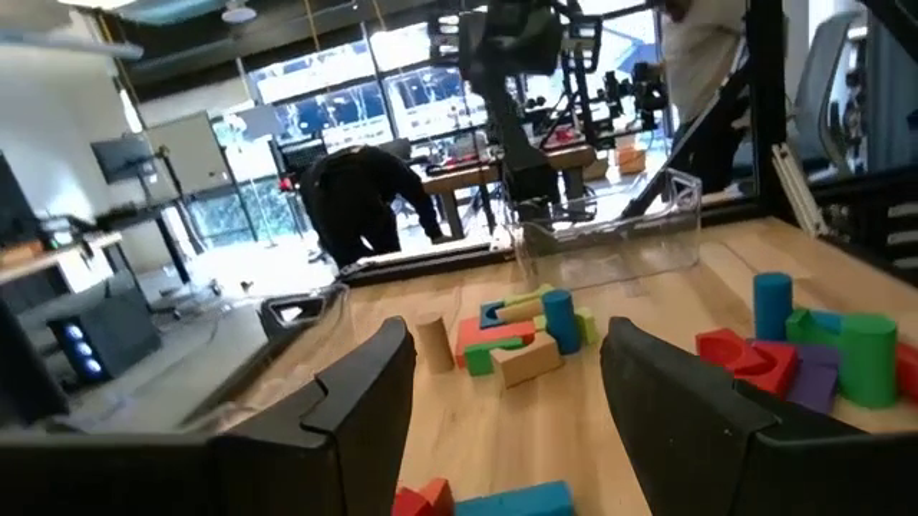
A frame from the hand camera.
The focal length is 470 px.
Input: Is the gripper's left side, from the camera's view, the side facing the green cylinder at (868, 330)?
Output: No.
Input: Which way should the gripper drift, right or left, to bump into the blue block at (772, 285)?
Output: Right.
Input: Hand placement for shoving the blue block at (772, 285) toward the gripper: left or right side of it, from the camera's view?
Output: Right.
